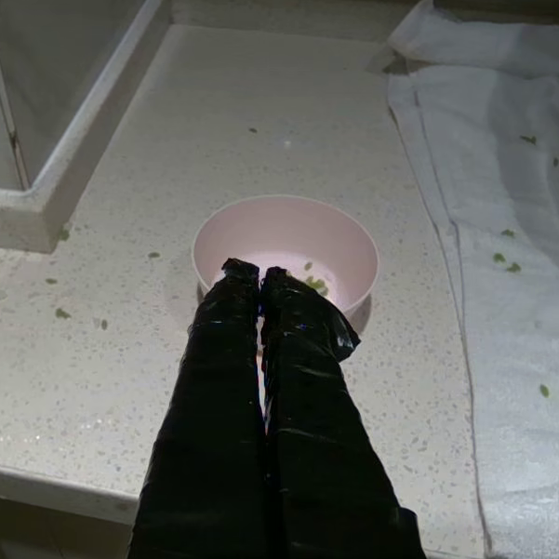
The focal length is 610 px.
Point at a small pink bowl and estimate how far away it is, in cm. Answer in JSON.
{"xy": [287, 232], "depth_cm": 43.4}
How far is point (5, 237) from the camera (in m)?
0.45
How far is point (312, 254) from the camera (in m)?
0.44
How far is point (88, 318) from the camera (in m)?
0.41
